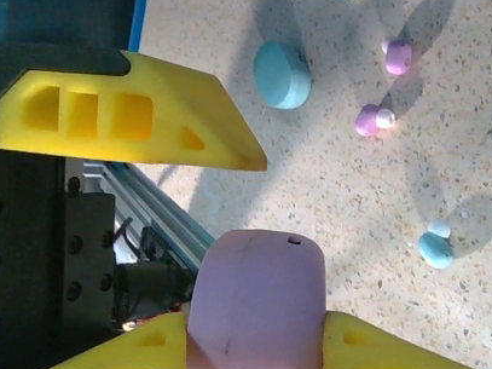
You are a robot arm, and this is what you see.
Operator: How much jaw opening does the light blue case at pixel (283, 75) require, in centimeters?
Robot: 4.3 centimeters wide.
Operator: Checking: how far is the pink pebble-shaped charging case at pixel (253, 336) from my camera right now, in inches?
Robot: The depth is 3.2 inches.
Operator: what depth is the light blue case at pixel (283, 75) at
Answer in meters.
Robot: Roughly 0.362 meters.
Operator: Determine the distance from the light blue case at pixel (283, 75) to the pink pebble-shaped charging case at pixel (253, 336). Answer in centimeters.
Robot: 29.8 centimeters
